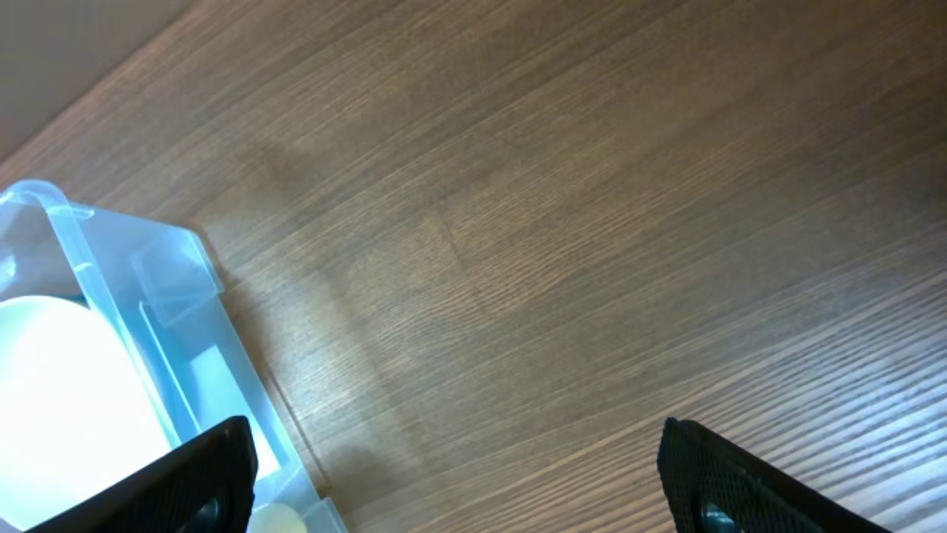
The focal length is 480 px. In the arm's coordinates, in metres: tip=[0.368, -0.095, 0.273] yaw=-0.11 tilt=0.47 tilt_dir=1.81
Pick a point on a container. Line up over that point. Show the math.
Container: pixel (107, 259)
Going straight down, the gripper lands at: (532, 314)
Error right in the image ≈ -0.277 m
Error up in the image ≈ 0.039 m
Image right, in the arm's axes = (cos(yaw), sin(yaw)) = (cos(-0.11), sin(-0.11)) = (0.994, -0.110)
Image up, in the arm's axes = (-sin(yaw), cos(yaw)) = (0.110, 0.994)
Move = error right * image right + error up * image up = -0.277 * (0.994, -0.110) + 0.039 * (0.110, 0.994) = (-0.271, 0.069) m
Goal = tip + move = (0.368, -0.095) + (-0.271, 0.069) = (0.097, -0.026) m
Distance to move = sqrt((-0.271)^2 + 0.069^2) = 0.280 m
Lined up before moving (within 0.02 m)? 0.280 >= 0.02, so no
